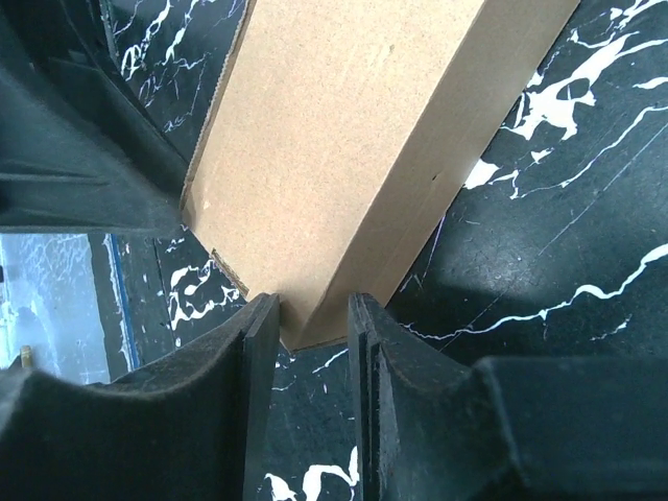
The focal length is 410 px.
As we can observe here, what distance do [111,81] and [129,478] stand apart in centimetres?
18.2

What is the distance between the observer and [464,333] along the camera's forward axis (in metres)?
0.159

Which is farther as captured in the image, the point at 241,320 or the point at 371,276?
the point at 371,276

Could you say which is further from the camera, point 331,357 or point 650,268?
point 331,357

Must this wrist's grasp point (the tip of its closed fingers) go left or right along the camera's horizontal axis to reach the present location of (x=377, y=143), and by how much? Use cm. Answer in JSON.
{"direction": "right", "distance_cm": 2.1}

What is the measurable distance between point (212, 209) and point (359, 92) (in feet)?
0.278

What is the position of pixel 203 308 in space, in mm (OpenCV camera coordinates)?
(-88, 36, 275)

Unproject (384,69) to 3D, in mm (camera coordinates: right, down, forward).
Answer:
(15, -54, 120)

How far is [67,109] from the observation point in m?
0.151

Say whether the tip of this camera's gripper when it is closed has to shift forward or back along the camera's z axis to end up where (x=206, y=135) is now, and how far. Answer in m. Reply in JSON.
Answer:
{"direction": "forward", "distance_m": 0.030}

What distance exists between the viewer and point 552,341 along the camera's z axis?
0.455 ft

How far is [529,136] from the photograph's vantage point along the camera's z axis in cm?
14.3

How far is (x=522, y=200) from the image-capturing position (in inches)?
5.70

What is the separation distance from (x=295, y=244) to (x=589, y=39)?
11.7 centimetres

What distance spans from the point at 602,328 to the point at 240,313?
0.371 ft

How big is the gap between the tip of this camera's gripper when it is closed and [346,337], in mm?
30

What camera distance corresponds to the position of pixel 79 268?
427mm

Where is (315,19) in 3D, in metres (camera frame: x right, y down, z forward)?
(-0.006, -0.080, 0.138)

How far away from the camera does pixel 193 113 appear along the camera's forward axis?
0.283m

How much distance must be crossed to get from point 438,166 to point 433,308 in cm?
6.0

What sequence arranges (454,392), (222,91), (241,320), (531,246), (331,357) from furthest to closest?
1. (331,357)
2. (222,91)
3. (531,246)
4. (241,320)
5. (454,392)

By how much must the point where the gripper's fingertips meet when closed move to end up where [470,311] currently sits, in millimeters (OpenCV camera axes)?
(60, 5, 8)

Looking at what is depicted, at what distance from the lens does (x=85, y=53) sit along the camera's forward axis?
17.2 centimetres

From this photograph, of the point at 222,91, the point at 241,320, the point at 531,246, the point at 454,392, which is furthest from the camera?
the point at 222,91

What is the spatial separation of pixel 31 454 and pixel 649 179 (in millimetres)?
153

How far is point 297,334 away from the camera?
0.477 feet

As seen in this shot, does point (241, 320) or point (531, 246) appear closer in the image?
point (241, 320)
